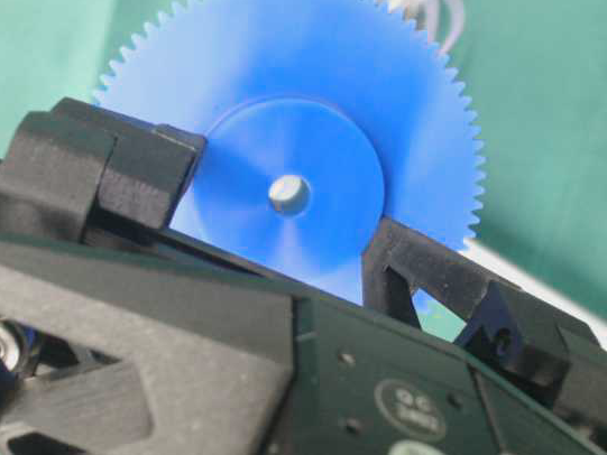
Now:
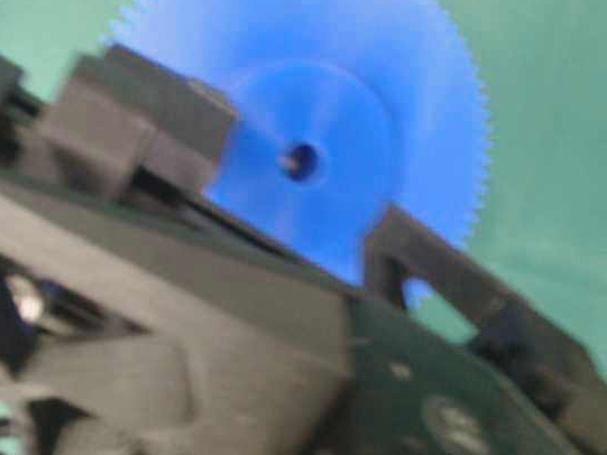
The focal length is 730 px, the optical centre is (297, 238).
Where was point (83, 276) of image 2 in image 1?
moved
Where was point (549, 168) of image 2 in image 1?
[577, 62]
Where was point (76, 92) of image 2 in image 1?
moved
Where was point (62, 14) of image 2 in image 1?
out of view
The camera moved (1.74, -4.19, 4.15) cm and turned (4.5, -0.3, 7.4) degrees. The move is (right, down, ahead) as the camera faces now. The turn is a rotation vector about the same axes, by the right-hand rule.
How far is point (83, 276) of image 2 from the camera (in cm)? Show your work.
Same point in image 1: it moved, so can't triangulate
Estimated depth: about 8.7 cm
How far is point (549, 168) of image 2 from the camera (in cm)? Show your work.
Same point in image 1: (577, 62)
Lens distortion: small
Corrected for the turn = (577, 62) rotated by (-4.5, 0.3, -7.4) degrees = (555, 87)
Disparity in y = 87 - 168 = -81 px
Pixels from centre = 87 - 238 = -151 px
Depth = (focal length * move down - pixels from centre * move ahead) / disparity = (730 * (-4.19) - (-151) * 4.15) / (-81) = (-3058.7 - (-626.65)) / (-81) = -2432.05 / (-81) = 30.0 cm
